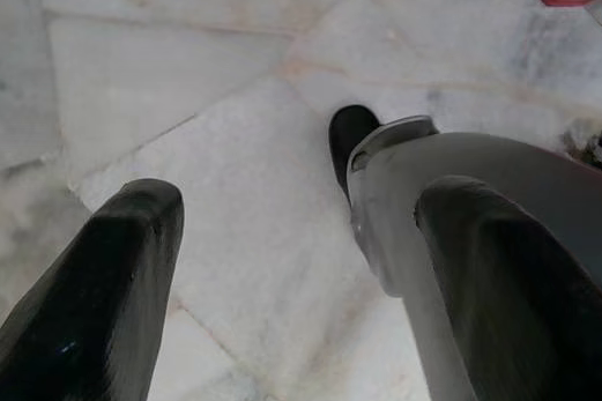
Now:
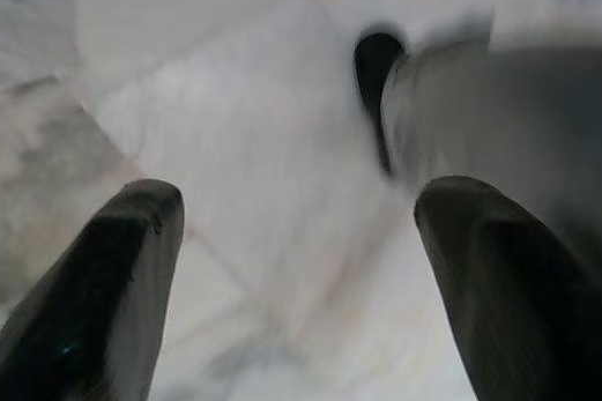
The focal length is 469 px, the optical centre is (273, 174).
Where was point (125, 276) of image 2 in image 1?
on the gripper
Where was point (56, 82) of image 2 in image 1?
[42, 165]
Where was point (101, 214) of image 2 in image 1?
on the gripper
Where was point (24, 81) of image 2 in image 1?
[12, 165]
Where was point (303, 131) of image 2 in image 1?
[280, 205]
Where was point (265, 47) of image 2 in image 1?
[240, 127]
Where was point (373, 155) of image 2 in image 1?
[350, 226]
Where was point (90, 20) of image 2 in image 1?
[72, 106]
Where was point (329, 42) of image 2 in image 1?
[302, 120]
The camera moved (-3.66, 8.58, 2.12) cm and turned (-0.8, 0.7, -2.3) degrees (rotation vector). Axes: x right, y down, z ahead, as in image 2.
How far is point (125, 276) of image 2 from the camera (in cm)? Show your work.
Match in image 1: it moves with the camera, so can't triangulate
Depth ≈ 6.2 cm
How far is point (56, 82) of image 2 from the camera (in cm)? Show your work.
Match in image 1: (42, 165)
Lens distortion: small
Corrected for the turn = (42, 165) rotated by (0.8, -0.7, 2.3) degrees = (35, 149)
Disparity in y = 149 − 82 = 67 px
Pixels from centre = 149 − 174 = -25 px
Depth = (focal length × move down − pixels from centre × move ahead) / disparity = (469 × 8.58 − (-25) × 2.12) / 67 = (4024.02 − (-53)) / 67 = 4077.02 / 67 = 60.9 cm
